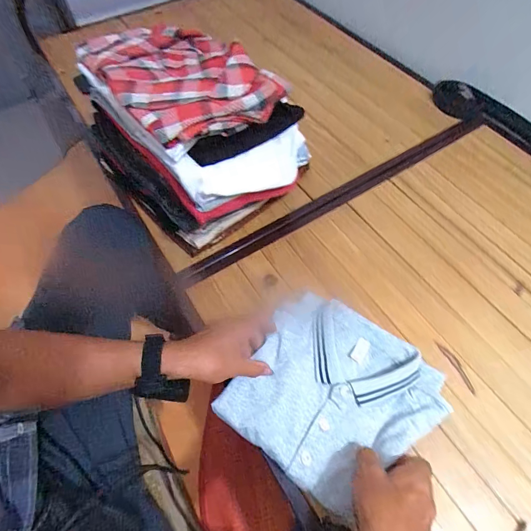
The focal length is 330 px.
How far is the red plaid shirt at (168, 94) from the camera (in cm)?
46.5
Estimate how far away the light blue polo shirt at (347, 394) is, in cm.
44.3
